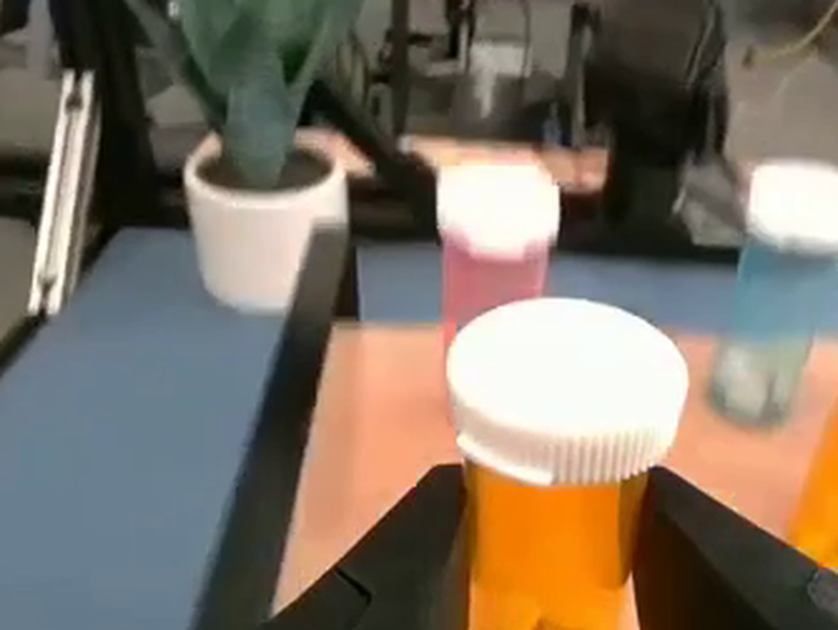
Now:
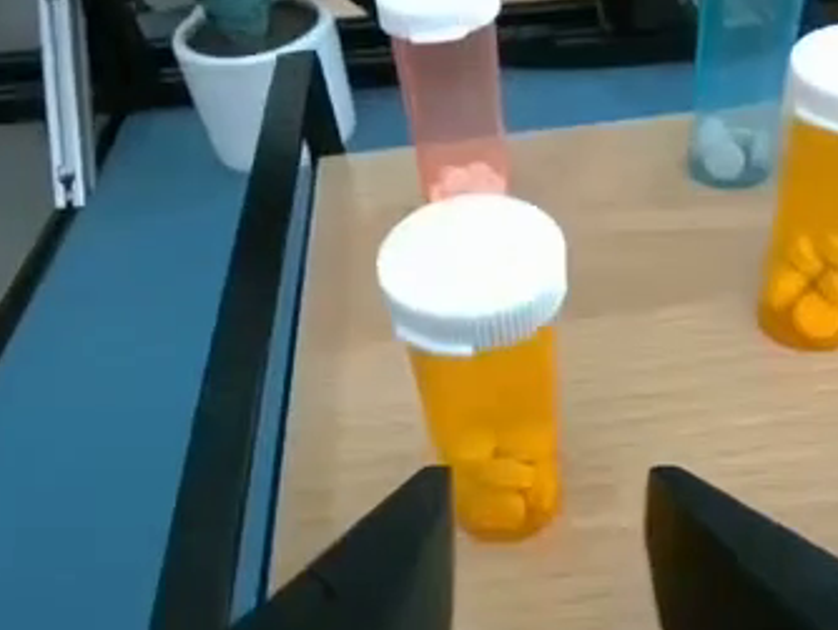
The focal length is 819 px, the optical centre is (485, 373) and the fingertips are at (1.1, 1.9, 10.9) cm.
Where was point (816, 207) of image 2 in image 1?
out of view
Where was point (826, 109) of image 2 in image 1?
out of view
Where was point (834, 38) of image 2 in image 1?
out of view
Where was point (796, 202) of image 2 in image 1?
[834, 461]
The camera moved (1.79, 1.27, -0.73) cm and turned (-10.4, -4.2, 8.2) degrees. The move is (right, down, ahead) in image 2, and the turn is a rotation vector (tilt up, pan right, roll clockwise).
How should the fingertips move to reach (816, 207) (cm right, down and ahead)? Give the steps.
Same point in image 1: out of view, so can't triangulate
Depth by eye ≈ 14.8 cm
Right of the camera = (x - centre x) * depth / focal length = (816 - 485) * 14.8 / 819 = 6.0 cm
Down from the camera = (y - centre y) * depth / focal length = (207 - 373) * 14.8 / 819 = -3.0 cm
Offset = (right, down, depth) - fingertips = (6.0, -3.0, 14.8) - (1.1, 1.9, 10.9) = (4.9, -4.9, 3.9) cm
If I closed now, would that point be between the fingertips? no
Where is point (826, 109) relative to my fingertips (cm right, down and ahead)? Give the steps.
Same point in image 1: out of view, so can't triangulate
Depth by eye ≈ 13.4 cm
Right of the camera = (x - centre x) * depth / focal length = (826 - 485) * 13.4 / 819 = 5.6 cm
Down from the camera = (y - centre y) * depth / focal length = (109 - 373) * 13.4 / 819 = -4.3 cm
Offset = (right, down, depth) - fingertips = (5.6, -4.3, 13.4) - (1.1, 1.9, 10.9) = (4.5, -6.2, 2.5) cm
If I closed now, would that point be between the fingertips? no
